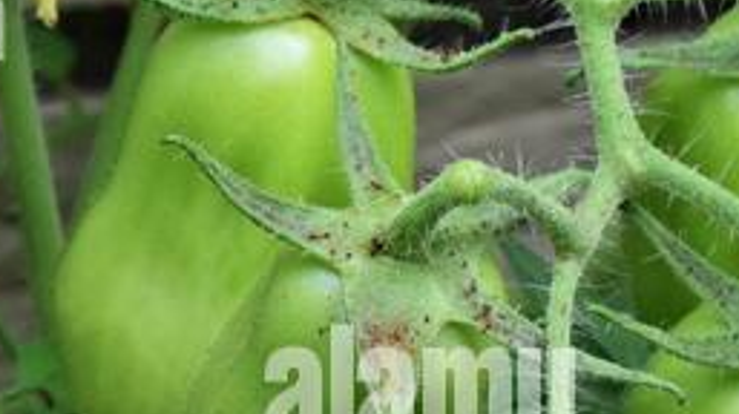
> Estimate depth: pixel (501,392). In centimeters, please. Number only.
37.5
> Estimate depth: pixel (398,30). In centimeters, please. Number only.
40.2
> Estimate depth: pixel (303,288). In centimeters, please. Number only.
36.6
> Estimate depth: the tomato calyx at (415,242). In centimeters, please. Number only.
36.3
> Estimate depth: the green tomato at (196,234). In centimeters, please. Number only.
39.4
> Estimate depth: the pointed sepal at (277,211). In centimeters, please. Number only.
36.8
